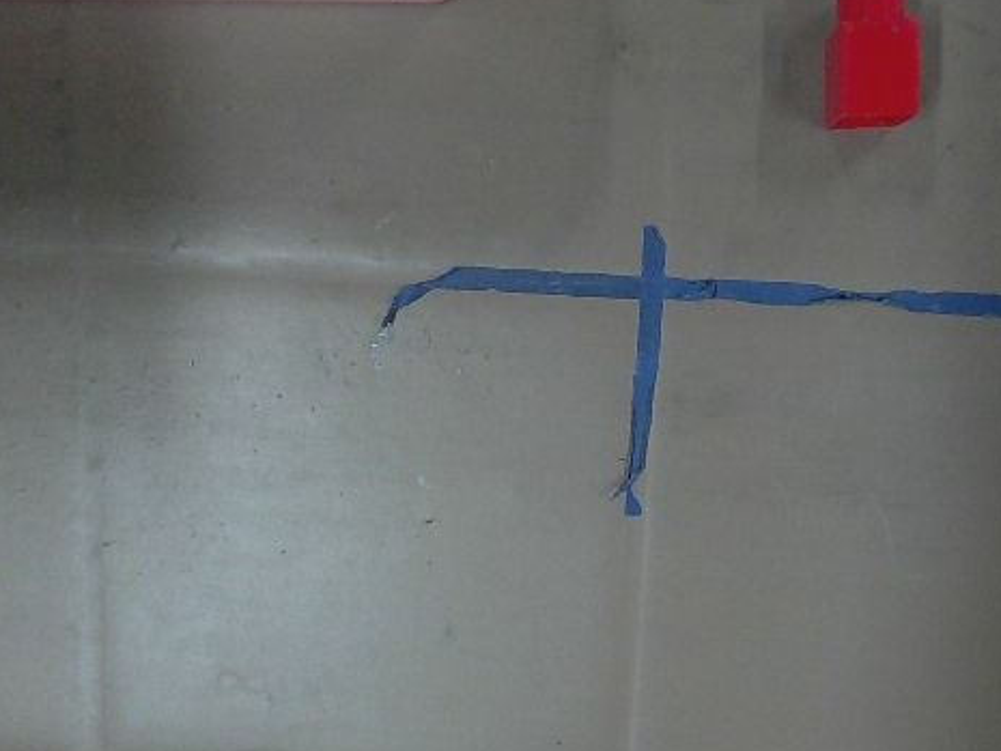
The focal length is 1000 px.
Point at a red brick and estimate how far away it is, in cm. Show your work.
Location: (870, 50)
Opposite edges: (825, 50), (922, 50)
Span in pixels = 922 - 825 = 97 px
Actual span ≈ 3.8 cm
Distance = focal length * actual span / span in pixels = 1000 * 3.8 / 97 = 39.2 cm
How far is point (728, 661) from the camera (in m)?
0.464
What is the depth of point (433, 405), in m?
0.446
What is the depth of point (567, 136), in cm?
42.9
